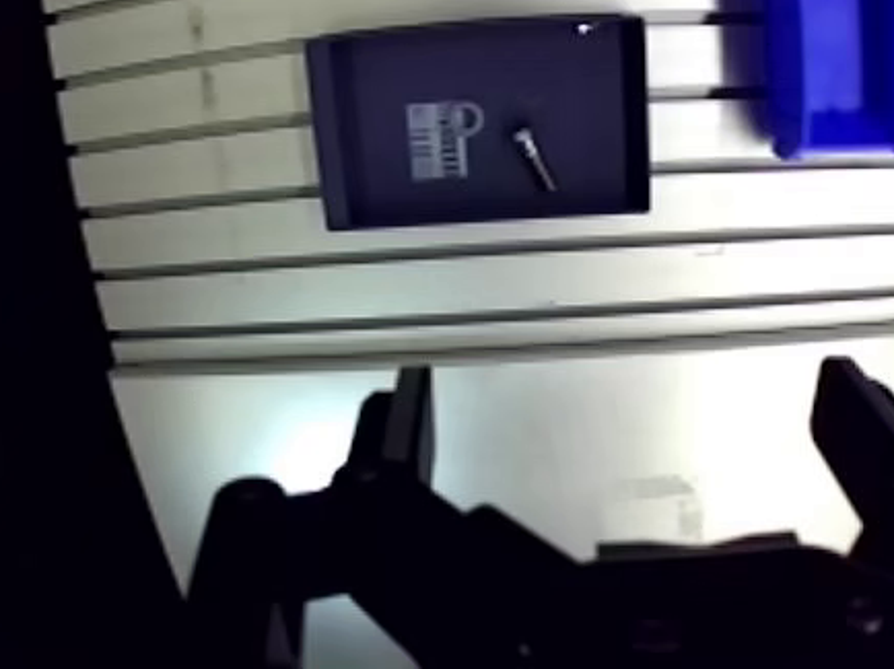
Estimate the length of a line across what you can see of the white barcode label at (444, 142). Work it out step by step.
True span ≈ 5.0 cm
Endpoints: (444, 101), (444, 178)
Apparent span = 178 - 101 = 77 px
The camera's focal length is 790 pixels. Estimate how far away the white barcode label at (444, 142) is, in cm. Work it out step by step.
Distance from the camera = focal length × true span / apparent span = 790 × 5.0 / 77 = 51.3 cm
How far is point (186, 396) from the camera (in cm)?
57.5
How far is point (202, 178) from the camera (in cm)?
52.7
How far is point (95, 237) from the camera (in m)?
0.55
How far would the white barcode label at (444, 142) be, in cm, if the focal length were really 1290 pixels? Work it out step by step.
Distance from the camera = focal length × true span / apparent span = 1290 × 5.0 / 77 = 83.8 cm
